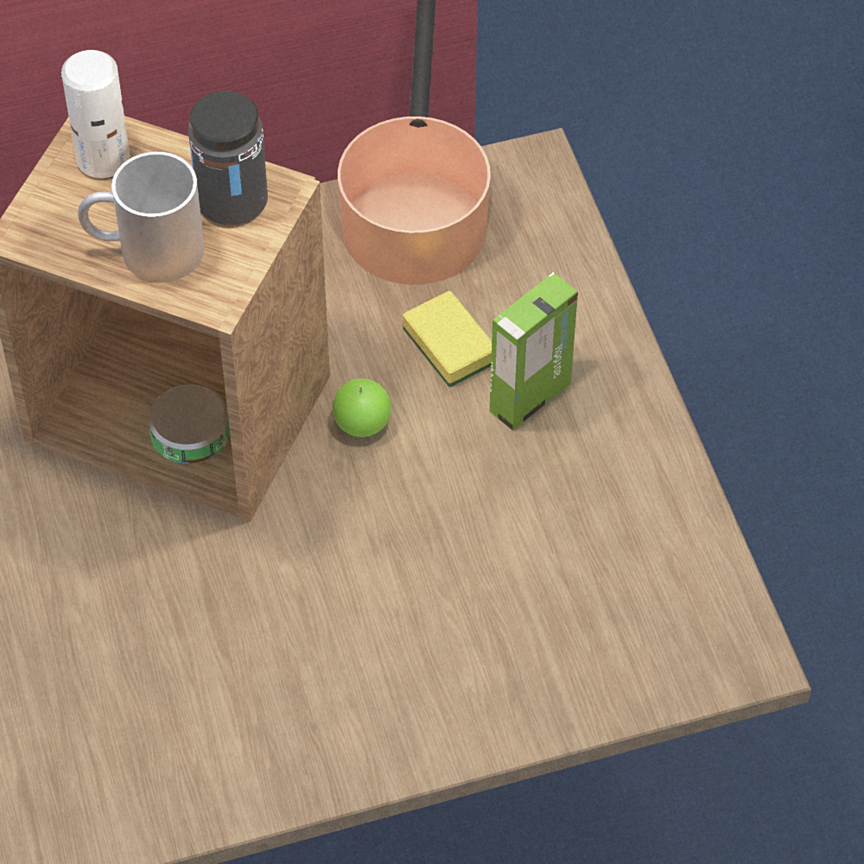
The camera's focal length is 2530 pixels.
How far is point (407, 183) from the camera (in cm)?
292.8
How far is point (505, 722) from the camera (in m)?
2.529
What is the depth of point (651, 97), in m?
4.122
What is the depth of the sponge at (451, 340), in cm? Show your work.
Real size ≈ 10.1 cm
Edges: (423, 304), (477, 372)
Size in the image = √((477 − 423)² + (372 − 304)²) = 87 px
Distance from the camera = focal length × real size ÷ size in the image = 2530 × 10.1 ÷ 87 = 293.7 cm
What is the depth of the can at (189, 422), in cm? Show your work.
Real size ≈ 8.8 cm
Edges: (189, 384), (189, 463)
Size in the image = 463 − 384 = 79 px
Distance from the camera = focal length × real size ÷ size in the image = 2530 × 8.8 ÷ 79 = 281.8 cm
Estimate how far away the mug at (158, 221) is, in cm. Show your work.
Real size ≈ 12.0 cm
Edges: (115, 173), (197, 265)
Size in the image = √((197 − 115)² + (265 − 173)²) = 123 px
Distance from the camera = focal length × real size ÷ size in the image = 2530 × 12.0 ÷ 123 = 246.8 cm
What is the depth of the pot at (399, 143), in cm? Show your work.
Real size ≈ 14.4 cm
Edges: (345, 148), (473, 137)
Size in the image = √((473 − 345)² + (148 − 137)²) = 128 px
Distance from the camera = focal length × real size ÷ size in the image = 2530 × 14.4 ÷ 128 = 284.6 cm
